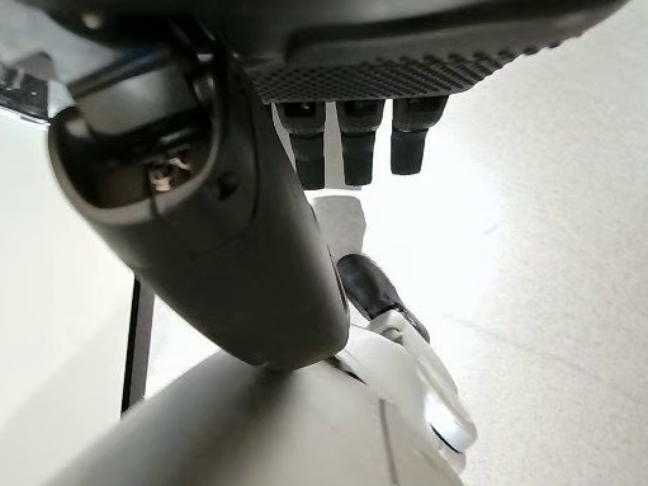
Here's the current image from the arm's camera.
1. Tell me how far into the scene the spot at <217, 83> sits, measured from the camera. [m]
It's roughly 0.053 m from the lens.
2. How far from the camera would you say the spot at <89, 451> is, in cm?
It's about 8.4 cm away.
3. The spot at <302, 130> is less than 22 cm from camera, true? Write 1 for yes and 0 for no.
1
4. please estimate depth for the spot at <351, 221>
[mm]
It's about 640 mm away.
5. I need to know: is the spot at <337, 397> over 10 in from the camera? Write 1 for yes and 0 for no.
0
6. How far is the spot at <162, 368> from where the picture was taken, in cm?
Looks like 69.5 cm.
